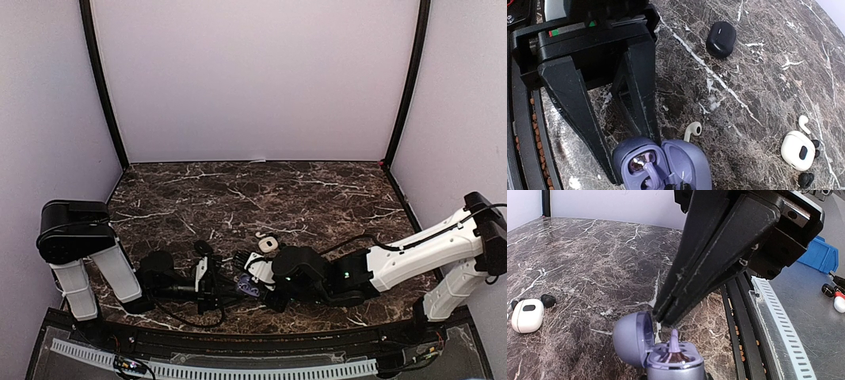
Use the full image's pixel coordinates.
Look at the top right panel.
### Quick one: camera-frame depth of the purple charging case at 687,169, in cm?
Approximately 9.7 cm.

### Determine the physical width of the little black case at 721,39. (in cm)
Probably around 4.0 cm.

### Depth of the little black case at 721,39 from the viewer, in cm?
About 26.1 cm.

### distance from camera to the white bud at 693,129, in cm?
Roughly 20.6 cm from the viewpoint.

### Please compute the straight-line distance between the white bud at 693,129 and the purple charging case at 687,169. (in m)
Looks like 0.109 m.

